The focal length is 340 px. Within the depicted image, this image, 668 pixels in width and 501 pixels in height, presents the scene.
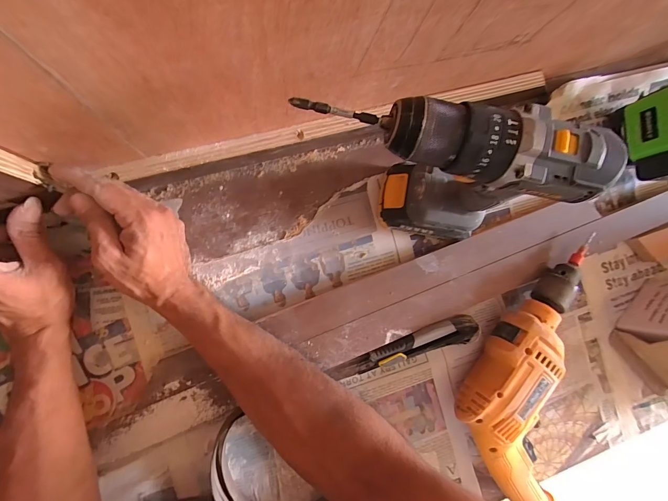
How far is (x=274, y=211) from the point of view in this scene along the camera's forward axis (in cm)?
40.4

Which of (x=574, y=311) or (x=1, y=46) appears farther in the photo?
(x=574, y=311)

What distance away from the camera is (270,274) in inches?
15.61

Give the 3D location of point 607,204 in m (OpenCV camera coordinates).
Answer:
(0.382, -0.065, 0.473)

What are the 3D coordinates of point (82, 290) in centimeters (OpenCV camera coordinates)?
(-27.3, 4.3, 36.8)

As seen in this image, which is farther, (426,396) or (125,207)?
(426,396)

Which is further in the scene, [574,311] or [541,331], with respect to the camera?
[574,311]

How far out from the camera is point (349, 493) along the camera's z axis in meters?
0.26

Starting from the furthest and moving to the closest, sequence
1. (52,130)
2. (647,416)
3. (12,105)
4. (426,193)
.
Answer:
1. (647,416)
2. (426,193)
3. (52,130)
4. (12,105)

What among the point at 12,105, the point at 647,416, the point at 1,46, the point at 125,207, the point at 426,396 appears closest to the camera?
the point at 1,46

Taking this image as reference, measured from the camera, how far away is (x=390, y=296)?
1.319 feet

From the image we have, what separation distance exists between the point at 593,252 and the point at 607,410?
0.701ft

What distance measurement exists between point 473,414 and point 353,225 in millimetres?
254

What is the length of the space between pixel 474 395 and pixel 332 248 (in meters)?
0.23

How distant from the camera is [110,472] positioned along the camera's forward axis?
358mm

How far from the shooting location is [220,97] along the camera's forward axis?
0.28m

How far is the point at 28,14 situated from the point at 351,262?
329mm

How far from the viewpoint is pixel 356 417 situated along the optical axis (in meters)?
0.28

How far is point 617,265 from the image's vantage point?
47.1 centimetres

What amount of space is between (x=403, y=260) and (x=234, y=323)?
0.706 feet

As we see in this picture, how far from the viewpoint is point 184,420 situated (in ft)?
1.17

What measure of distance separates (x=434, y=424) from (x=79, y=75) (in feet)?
1.57

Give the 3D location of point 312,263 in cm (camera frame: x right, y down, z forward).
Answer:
(-2.5, 1.6, 40.6)
